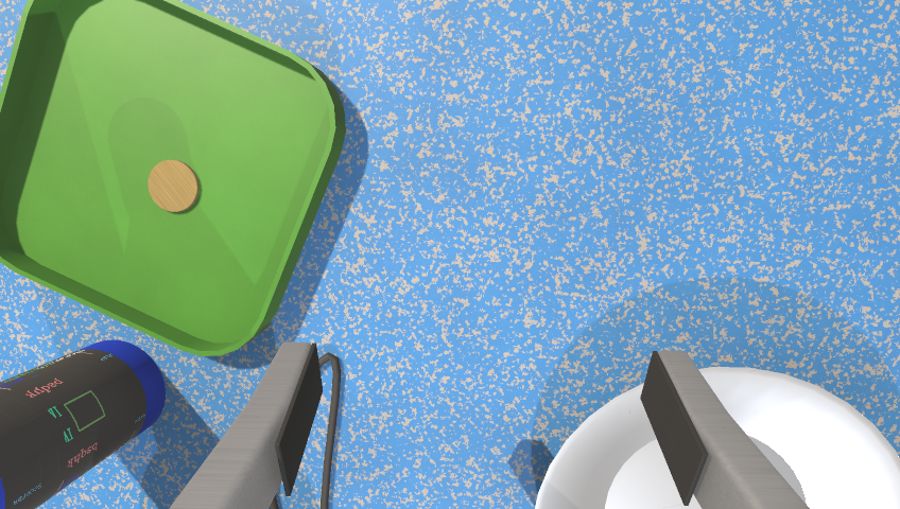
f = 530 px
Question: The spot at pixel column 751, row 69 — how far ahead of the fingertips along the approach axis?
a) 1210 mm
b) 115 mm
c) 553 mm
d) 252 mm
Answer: b)

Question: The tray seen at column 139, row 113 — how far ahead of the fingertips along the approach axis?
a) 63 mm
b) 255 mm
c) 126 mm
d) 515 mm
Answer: c)

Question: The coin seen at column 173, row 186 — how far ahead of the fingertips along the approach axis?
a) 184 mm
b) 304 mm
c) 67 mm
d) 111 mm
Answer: d)

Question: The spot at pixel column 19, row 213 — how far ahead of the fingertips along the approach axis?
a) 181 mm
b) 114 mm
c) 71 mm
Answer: b)

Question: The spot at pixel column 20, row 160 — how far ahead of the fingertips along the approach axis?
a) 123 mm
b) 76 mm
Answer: a)

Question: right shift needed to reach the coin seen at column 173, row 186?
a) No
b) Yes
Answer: a)

